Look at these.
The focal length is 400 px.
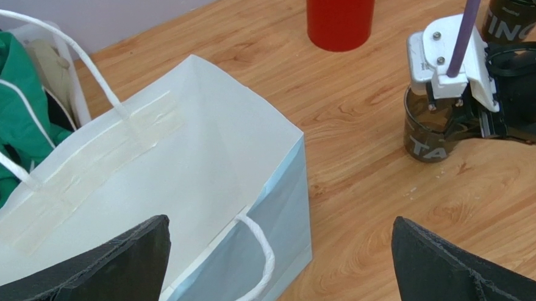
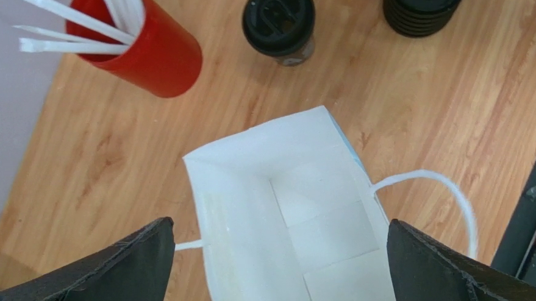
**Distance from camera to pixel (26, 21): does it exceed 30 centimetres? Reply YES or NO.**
YES

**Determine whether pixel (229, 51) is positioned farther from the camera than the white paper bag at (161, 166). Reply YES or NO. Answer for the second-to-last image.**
YES

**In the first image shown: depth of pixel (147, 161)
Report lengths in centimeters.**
~33.0 centimetres

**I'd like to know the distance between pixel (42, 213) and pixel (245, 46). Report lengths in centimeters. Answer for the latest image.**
~41.7 centimetres

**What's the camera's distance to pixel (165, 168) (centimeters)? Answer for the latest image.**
~59.3 centimetres

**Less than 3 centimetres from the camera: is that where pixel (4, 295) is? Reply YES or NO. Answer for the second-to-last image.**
NO

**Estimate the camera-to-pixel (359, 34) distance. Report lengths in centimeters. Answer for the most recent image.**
~54.5 centimetres

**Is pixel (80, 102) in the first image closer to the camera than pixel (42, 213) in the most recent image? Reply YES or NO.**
YES

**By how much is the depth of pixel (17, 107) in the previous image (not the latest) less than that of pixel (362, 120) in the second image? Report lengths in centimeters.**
8.8 centimetres

